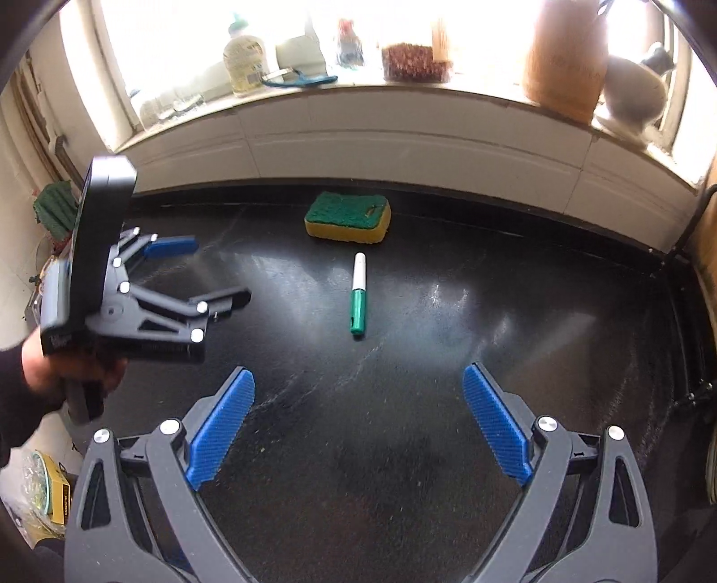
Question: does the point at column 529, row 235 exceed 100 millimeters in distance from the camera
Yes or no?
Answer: yes

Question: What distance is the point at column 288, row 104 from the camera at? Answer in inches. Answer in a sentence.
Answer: The camera is separated from the point at column 288, row 104 by 10.5 inches.

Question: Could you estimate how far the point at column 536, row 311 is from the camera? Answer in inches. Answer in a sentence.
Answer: The point at column 536, row 311 sits 10.0 inches from the camera.

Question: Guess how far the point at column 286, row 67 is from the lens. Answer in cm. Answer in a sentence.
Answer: The point at column 286, row 67 is at a depth of 28.3 centimeters.

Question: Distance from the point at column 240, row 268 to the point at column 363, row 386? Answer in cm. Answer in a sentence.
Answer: A string stretched from the point at column 363, row 386 to the point at column 240, row 268 would measure 22.1 centimeters.

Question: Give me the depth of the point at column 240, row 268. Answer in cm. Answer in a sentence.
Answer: Looking through the camera, the point at column 240, row 268 is about 33.7 centimeters away.

